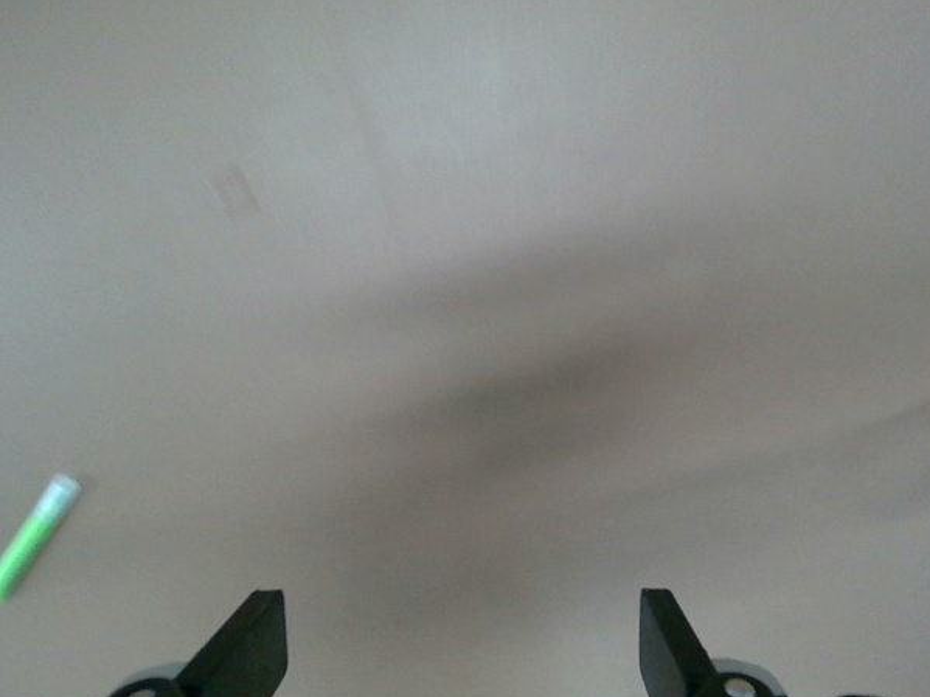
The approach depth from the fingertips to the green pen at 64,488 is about 268 millimeters.
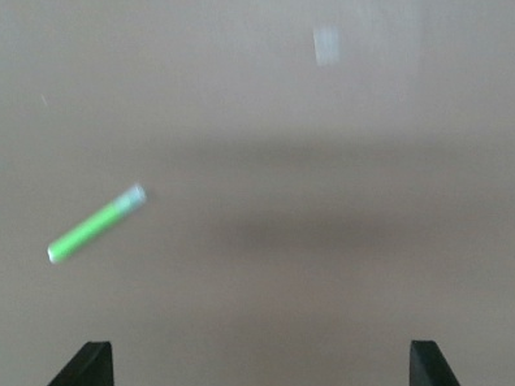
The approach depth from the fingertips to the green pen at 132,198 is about 370 millimeters.
